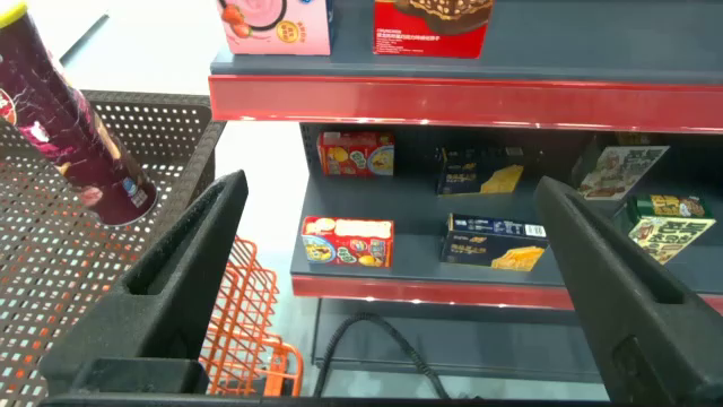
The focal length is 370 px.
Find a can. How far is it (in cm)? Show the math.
Pixel: (46, 107)
Endpoints: (29, 140), (86, 100)
Span in the image = sqrt((86 - 29)^2 + (140 - 100)^2) = 70 px
Actual span ≈ 5.0 cm
Depth = focal length * actual span / span in the image = 370 * 5.0 / 70 = 26.4 cm
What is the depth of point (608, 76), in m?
0.303
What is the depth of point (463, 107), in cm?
31.2
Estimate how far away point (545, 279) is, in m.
0.617
